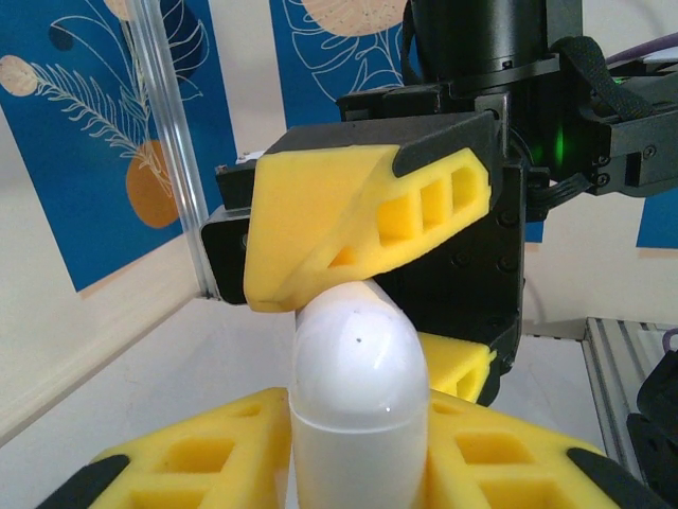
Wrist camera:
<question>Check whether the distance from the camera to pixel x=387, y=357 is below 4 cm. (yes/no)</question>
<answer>No.</answer>
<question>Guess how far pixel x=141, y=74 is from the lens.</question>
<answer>Roughly 73.2 cm from the viewpoint.</answer>
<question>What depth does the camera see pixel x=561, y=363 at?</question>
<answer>57.2 cm or so.</answer>
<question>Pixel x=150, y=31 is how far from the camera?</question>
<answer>Estimated at 71.2 cm.</answer>
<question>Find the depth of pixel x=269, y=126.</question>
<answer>It's roughly 73.0 cm from the lens.</answer>
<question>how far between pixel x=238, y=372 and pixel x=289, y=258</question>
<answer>Straight line: 58.8 cm.</answer>
